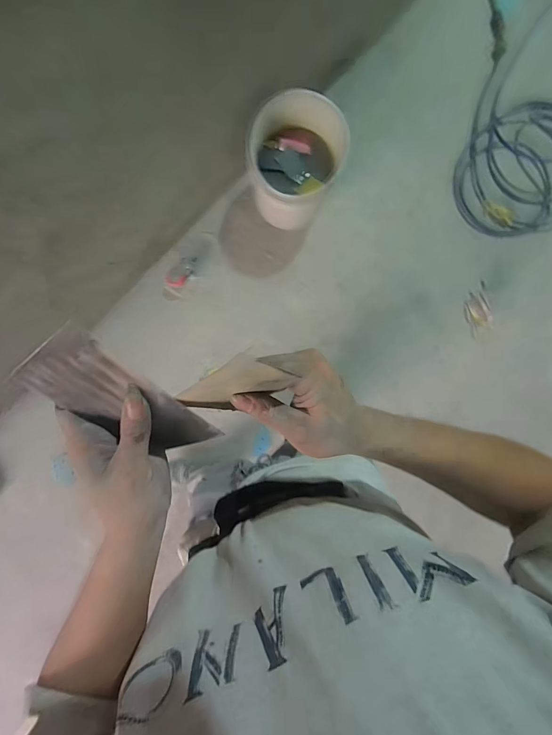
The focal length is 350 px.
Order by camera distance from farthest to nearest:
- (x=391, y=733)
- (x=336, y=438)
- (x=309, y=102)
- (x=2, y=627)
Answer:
(x=2, y=627) > (x=309, y=102) > (x=336, y=438) > (x=391, y=733)

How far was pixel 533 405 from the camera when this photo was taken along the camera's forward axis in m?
1.446

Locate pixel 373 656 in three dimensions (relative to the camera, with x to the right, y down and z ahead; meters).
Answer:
(0.056, 0.166, 0.203)

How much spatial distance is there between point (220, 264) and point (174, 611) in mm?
1203

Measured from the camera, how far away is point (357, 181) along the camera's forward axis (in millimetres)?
1363

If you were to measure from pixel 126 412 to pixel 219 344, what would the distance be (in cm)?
110.6

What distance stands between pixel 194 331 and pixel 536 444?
1.511 metres

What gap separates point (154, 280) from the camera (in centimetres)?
131.5

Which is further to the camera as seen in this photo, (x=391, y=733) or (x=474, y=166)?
(x=474, y=166)

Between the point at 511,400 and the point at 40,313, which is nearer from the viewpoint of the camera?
the point at 40,313

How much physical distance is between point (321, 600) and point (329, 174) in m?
1.153

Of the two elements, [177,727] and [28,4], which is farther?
[28,4]

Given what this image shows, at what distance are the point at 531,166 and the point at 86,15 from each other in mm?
1520

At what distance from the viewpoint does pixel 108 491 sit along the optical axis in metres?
0.267

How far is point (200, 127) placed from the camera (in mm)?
1002

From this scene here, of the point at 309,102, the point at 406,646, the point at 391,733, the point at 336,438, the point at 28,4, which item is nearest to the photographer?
the point at 391,733

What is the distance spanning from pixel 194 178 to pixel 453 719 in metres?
1.227

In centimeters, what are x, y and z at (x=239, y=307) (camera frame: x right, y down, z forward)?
(-14.1, -22.9, 136.1)

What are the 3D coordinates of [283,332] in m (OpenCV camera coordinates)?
(0.029, -0.132, 1.328)

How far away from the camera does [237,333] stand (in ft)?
4.461

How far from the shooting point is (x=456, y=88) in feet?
4.450

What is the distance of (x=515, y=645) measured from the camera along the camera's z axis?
19.2 centimetres

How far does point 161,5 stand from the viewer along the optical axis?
2.012ft
